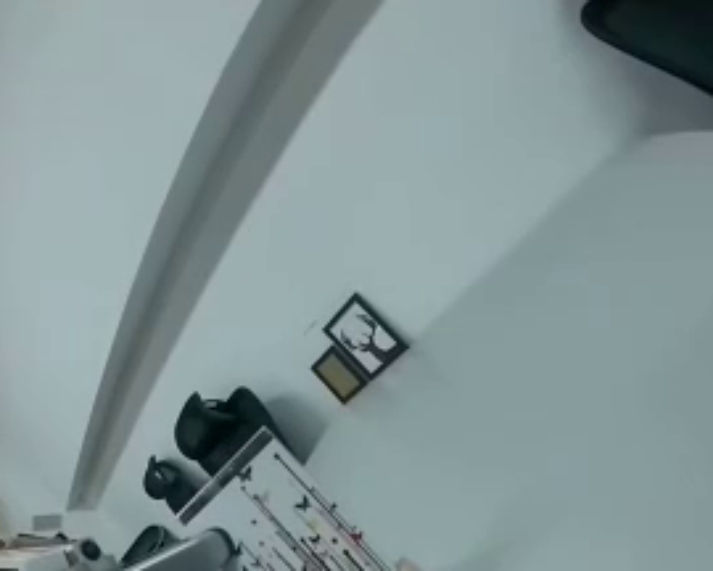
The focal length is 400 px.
The card at (305,540) and the spot at (357,170): which is further from the camera? It would be the spot at (357,170).
the depth at the spot at (69,196)? It's 1094mm away.
Which one's nearer, the spot at (69,432) or the spot at (236,360)? That's the spot at (236,360).
Tell me which of the spot at (555,503) and the spot at (244,199) is more distant from the lens. I'd go with the spot at (244,199).
The spot at (207,424) is how far from the camera? About 1155mm.
